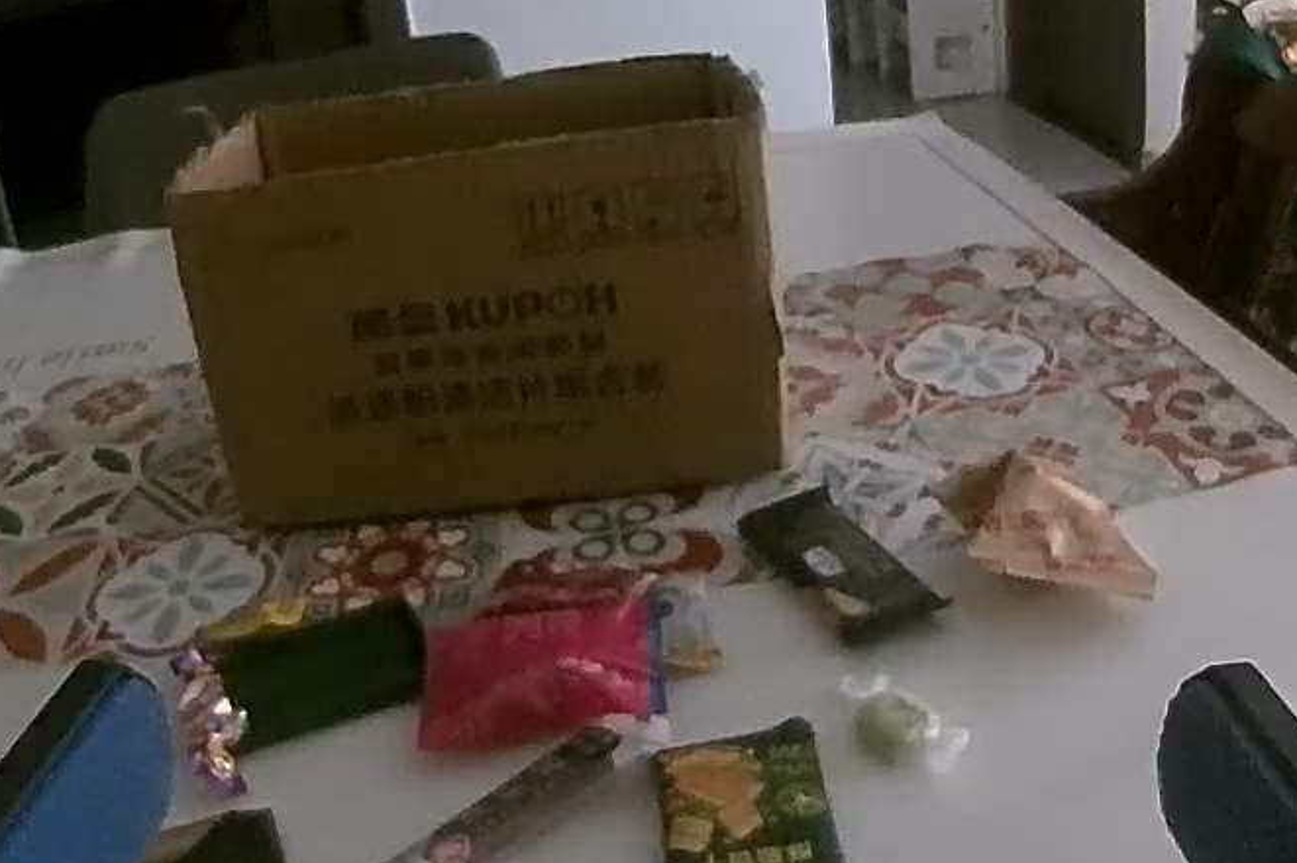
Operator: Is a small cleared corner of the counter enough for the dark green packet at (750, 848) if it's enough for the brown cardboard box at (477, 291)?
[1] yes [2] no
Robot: 1
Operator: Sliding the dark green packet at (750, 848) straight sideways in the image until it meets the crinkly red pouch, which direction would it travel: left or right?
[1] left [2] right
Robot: 1
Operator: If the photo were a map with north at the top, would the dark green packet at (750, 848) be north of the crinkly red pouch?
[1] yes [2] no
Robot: 2
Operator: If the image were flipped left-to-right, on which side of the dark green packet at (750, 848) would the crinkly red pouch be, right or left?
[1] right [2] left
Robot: 1
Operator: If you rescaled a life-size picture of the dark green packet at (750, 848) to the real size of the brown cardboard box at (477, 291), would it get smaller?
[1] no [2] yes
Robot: 1
